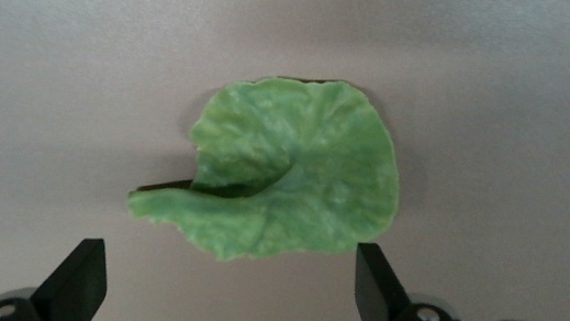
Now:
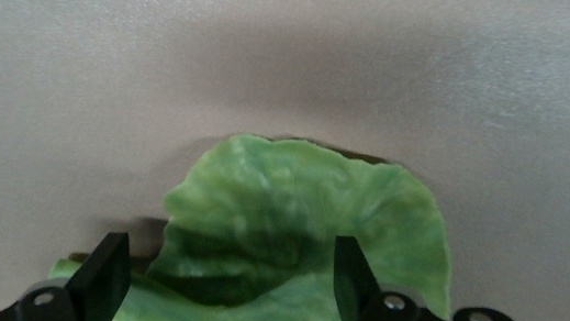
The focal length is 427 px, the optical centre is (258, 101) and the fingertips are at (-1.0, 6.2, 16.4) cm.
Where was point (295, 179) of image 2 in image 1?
[275, 105]
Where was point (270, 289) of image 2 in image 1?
[273, 182]
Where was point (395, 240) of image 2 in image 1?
[350, 133]
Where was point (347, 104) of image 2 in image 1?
[306, 45]
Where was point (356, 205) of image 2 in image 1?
[318, 114]
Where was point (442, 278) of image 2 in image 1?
[389, 154]
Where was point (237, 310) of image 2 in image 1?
[253, 198]
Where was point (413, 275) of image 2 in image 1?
[368, 156]
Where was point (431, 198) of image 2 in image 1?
[365, 99]
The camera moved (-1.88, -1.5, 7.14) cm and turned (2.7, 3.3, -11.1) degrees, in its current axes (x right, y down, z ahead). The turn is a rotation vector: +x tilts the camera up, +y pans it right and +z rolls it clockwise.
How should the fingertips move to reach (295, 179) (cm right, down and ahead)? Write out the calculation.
In image 1: (275, 105)
Lens distortion: small
Without the rotation = (275, 105) rotated by (-2.7, -3.3, 11.1) degrees = (248, 126)
Parallax in y = 126 - 179 = -53 px
Pixels from centre = 126 - 101 = 25 px
Depth = (focal length * move down - pixels from centre * move ahead) / parallax = (427 * (-1.5) - 25 * 7.14) / (-53) = (-640.5 - 178.5) / (-53) = -819 / (-53) = 15.5 cm
Right of the camera = (x - centre x) * depth / focal length = (295 - 258) * 15.5 / 427 = 1.3 cm
Down from the camera = (y - centre y) * depth / focal length = (179 - 101) * 15.5 / 427 = 2.8 cm
From the fingertips = (right, down, depth) - fingertips = (1.3, 2.8, 15.5) - (-1.0, 6.2, 16.4) = (2.3, -3.4, -0.9) cm
Is that point where the fingertips would close? no
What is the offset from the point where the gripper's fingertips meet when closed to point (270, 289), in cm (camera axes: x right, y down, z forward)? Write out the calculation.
In image 1: (273, 182)
Lens distortion: small
Without the rotation = (273, 182) rotated by (-2.7, -3.3, 11.1) degrees = (231, 202)
Parallax in y = 202 - 289 = -87 px
Pixels from centre = 202 - 101 = 101 px
Depth = (focal length * move down - pixels from centre * move ahead) / parallax = (427 * (-1.5) - 101 * 7.14) / (-87) = (-640.5 - 721.14) / (-87) = -1361.64 / (-87) = 15.7 cm
Right of the camera = (x - centre x) * depth / focal length = (270 - 258) * 15.7 / 427 = 0.4 cm
Down from the camera = (y - centre y) * depth / focal length = (289 - 101) * 15.7 / 427 = 6.9 cm
From the fingertips = (right, down, depth) - fingertips = (0.4, 6.9, 15.7) - (-1.0, 6.2, 16.4) = (1.4, 0.7, -0.7) cm
Is that point where the fingertips would close? yes
